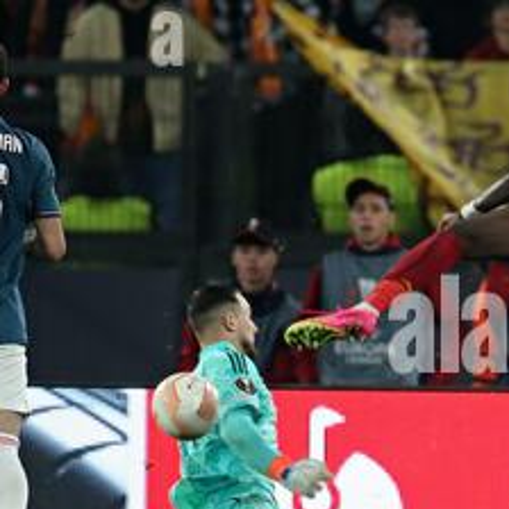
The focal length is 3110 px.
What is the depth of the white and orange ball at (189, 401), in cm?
1261.7
